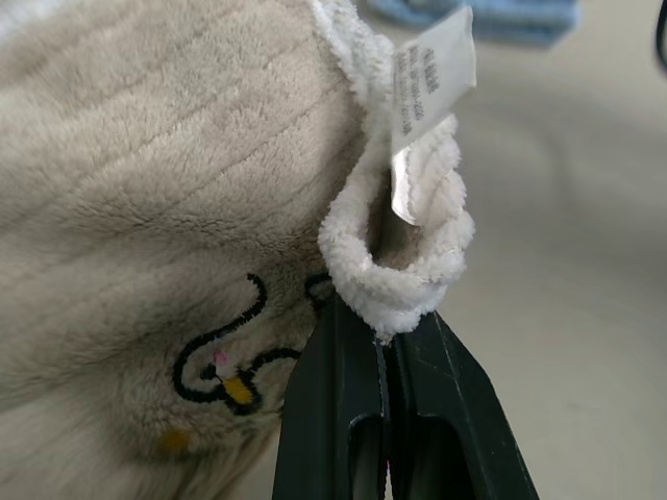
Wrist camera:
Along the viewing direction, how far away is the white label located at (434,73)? approx. 82 mm
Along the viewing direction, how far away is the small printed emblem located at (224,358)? approx. 96 mm
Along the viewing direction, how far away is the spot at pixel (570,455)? approx. 122 mm
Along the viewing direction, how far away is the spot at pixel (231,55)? approx. 86 mm
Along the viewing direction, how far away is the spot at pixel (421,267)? approx. 68 mm
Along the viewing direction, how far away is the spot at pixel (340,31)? approx. 99 mm
